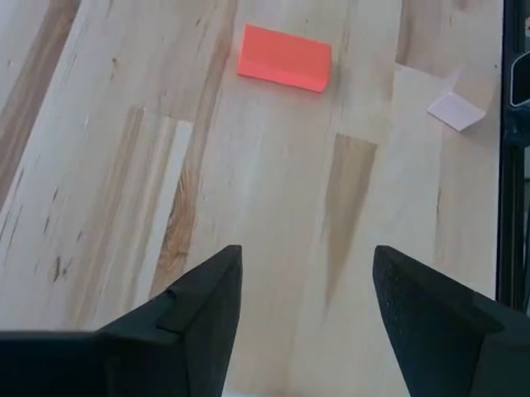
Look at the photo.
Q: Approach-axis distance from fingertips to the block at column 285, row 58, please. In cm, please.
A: 15.8 centimetres
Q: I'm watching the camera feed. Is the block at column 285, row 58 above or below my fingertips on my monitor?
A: above
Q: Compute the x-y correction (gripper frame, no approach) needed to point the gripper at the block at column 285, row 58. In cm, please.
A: left: 0.8 centimetres and up: 6.3 centimetres
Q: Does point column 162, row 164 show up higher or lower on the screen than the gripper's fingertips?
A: higher
